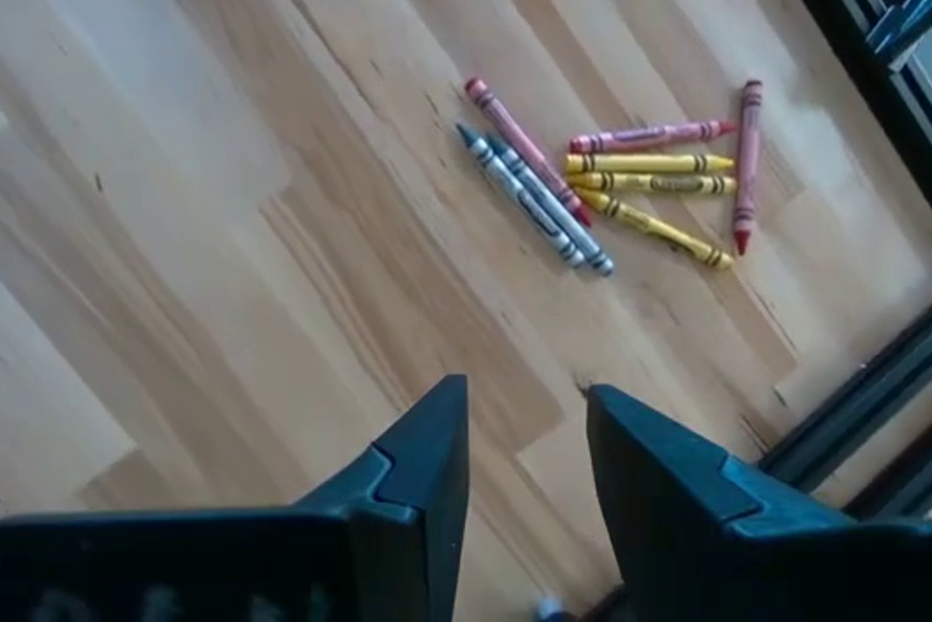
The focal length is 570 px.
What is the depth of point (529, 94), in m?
0.285
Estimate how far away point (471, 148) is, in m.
0.275
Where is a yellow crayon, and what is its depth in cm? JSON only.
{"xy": [708, 253], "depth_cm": 29.4}
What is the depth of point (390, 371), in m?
0.273
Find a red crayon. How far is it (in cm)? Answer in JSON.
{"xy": [488, 104], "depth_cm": 27.5}
